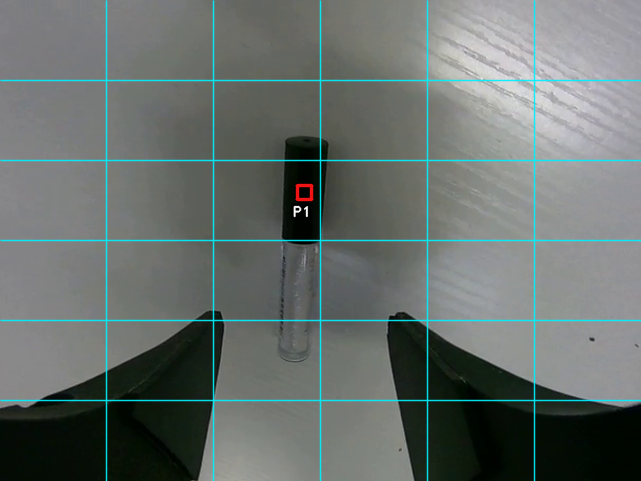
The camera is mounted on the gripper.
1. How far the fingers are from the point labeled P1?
Something like 45 mm.
